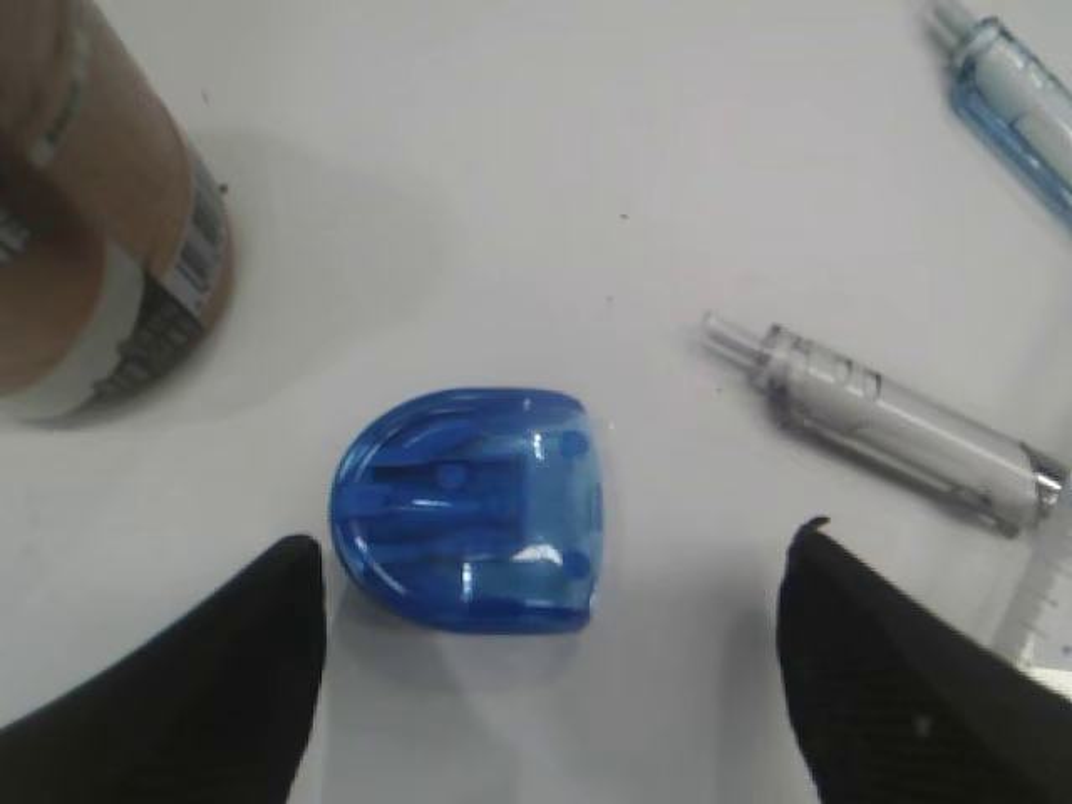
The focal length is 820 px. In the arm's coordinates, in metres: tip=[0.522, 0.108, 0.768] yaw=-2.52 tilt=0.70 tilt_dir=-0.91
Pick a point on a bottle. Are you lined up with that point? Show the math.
Bottle: pixel (113, 218)
Where the gripper would land if lowered vertically: (552, 591)
Gap right in the image ≈ -0.059 m
Gap up in the image ≈ 0.047 m
Image right, in the arm's axes = (cos(yaw), sin(yaw)) = (cos(-2.52), sin(-2.52)) = (-0.813, -0.582)
Image up, in the arm's axes = (-sin(yaw), cos(yaw)) = (0.582, -0.813)
Move = gap right * image right + gap up * image up = -0.059 * (-0.813, -0.582) + 0.047 * (0.582, -0.813) = (0.075, -0.004) m
Target = tip + move = (0.522, 0.108) + (0.075, -0.004) = (0.597, 0.104) m
Length of the move = sqrt(0.075^2 + (-0.004)^2) = 0.075 m
Lined up (within 0.02 m)? 0.075 >= 0.02, so no
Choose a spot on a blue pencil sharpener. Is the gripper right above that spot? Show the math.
Blue pencil sharpener: pixel (466, 498)
Where the gripper would land if lowered vertically: (552, 591)
Gap right in the image ≈ -0.013 m
Gap up in the image ≈ 0.013 m
Image right, in the arm's axes = (cos(yaw), sin(yaw)) = (cos(-2.52), sin(-2.52)) = (-0.813, -0.582)
Image up, in the arm's axes = (-sin(yaw), cos(yaw)) = (0.582, -0.813)
Move = gap right * image right + gap up * image up = -0.013 * (-0.813, -0.582) + 0.013 * (0.582, -0.813) = (0.018, -0.003) m
Target = tip + move = (0.522, 0.108) + (0.018, -0.003) = (0.540, 0.105) m
Length of the move = sqrt(0.018^2 + (-0.003)^2) = 0.018 m
Lined up (within 0.02 m)? 0.018 < 0.02, so yes
